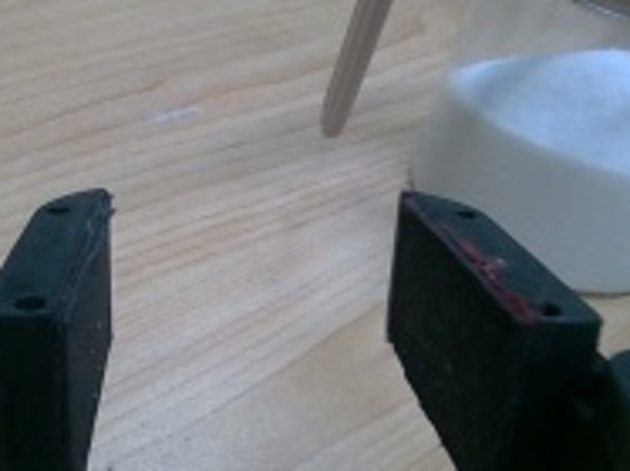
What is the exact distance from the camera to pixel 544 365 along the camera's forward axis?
0.076m

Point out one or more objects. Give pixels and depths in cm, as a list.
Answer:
- jar (628, 89): 17.5 cm

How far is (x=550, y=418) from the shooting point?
0.256 ft

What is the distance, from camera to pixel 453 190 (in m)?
0.212

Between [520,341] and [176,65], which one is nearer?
[520,341]

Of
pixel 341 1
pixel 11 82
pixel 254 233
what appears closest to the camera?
pixel 254 233

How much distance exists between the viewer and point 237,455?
0.151m

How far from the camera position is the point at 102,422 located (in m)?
0.149

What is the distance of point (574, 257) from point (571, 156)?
0.030m

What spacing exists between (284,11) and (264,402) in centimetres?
20.1

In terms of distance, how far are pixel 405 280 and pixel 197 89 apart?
17.0 cm

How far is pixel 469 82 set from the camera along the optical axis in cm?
19.9

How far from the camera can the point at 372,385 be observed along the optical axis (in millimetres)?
173

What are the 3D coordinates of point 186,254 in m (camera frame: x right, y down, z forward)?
(-0.034, 0.005, 0.191)

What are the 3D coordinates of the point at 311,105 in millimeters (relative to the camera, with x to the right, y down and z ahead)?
(-2, -46, 259)

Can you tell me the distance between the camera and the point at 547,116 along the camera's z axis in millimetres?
186

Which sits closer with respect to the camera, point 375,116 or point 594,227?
point 594,227

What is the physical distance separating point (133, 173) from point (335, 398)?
0.298 ft
